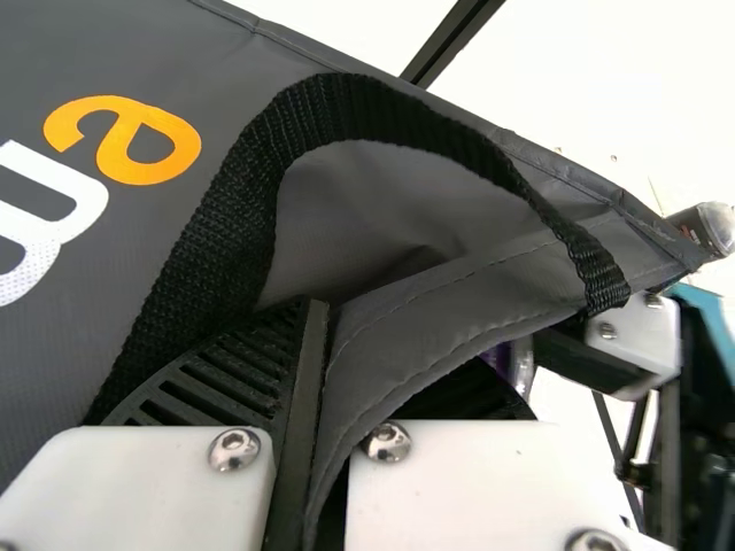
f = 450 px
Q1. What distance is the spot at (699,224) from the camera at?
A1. Estimated at 49.0 cm.

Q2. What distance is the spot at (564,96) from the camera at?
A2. Estimated at 52.9 cm.

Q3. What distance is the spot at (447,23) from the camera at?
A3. Estimated at 37.9 cm.

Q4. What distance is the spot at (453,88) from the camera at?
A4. Estimated at 46.8 cm.

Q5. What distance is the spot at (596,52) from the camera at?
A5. Estimated at 46.1 cm.

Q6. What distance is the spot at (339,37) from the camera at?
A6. Estimated at 36.9 cm.

